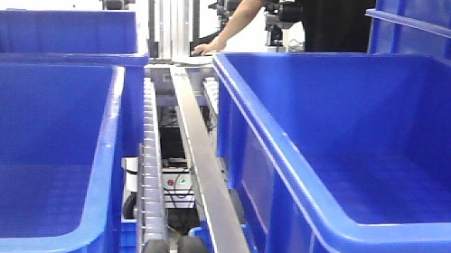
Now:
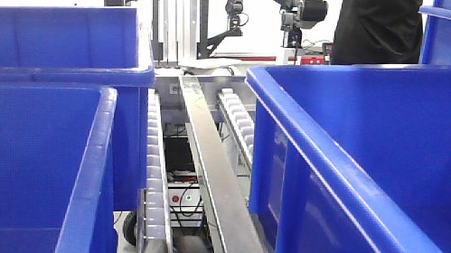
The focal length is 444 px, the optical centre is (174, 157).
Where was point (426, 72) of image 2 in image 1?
[340, 57]
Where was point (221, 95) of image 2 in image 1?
[205, 82]
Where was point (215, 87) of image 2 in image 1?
[200, 76]
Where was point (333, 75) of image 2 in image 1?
[273, 59]
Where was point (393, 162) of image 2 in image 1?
[318, 122]
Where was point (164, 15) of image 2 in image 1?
[160, 17]
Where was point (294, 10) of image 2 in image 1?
[275, 12]
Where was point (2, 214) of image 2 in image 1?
[44, 155]
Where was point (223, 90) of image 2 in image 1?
[206, 79]
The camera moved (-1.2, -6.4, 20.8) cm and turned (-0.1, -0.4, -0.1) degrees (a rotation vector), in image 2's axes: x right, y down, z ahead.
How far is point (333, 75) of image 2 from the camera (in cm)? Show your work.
In image 1: (273, 59)
Lens distortion: small
Corrected for the turn = (273, 59) rotated by (0.1, 0.4, 0.1) degrees = (276, 58)
Parallax in x = 276 - 333 = -57 px
Pixels from centre = 276 - 174 = 102 px
Depth = (focal length * move right - pixels from centre * move ahead) / parallax = (444 * (-1.2) - 102 * 20.8) / (-57) = (-532.8 - 2121.6) / (-57) = -2654.4 / (-57) = 46.6 cm
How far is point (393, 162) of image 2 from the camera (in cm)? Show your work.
In image 1: (318, 122)
Lens distortion: small
Corrected for the turn = (318, 122) rotated by (0.1, 0.4, 0.1) degrees = (322, 121)
Parallax in x = 322 - 393 = -71 px
Pixels from centre = 322 - 174 = 148 px
Depth = (focal length * move right - pixels from centre * move ahead) / parallax = (444 * (-1.2) - 148 * 20.8) / (-71) = (-532.8 - 3078.4) / (-71) = -3611.2 / (-71) = 50.9 cm
